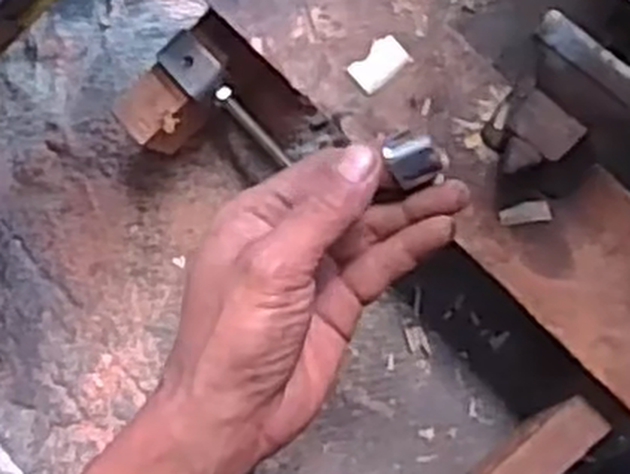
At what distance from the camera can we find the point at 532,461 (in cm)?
53.0

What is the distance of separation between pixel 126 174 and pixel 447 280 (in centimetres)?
22.5

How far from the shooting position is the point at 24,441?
654mm

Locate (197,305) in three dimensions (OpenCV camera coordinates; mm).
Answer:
(-47, 28, 391)

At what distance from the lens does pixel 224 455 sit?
0.39 meters

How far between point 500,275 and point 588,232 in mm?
50

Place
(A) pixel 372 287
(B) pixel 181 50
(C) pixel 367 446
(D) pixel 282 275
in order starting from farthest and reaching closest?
(C) pixel 367 446 → (B) pixel 181 50 → (A) pixel 372 287 → (D) pixel 282 275

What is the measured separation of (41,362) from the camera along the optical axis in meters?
0.66

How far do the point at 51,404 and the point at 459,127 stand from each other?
1.104 feet

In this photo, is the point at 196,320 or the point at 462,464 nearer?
the point at 196,320

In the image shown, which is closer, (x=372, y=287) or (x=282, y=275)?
(x=282, y=275)

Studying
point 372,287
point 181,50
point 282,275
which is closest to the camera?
point 282,275

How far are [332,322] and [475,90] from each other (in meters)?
0.16

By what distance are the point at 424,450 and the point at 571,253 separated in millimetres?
185

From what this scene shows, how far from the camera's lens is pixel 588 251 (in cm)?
50.4

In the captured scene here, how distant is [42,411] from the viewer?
0.66 m

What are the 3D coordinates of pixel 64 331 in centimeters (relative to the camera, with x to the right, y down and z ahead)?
(-17.0, 6.4, 65.9)

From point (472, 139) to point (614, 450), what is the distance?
232 mm

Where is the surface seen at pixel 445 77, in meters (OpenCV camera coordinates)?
(0.069, -0.085, 0.516)

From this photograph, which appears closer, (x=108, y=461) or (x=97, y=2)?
(x=108, y=461)

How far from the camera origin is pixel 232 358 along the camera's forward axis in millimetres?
377

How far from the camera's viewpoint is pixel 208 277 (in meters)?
0.39

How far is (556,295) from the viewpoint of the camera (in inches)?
19.91
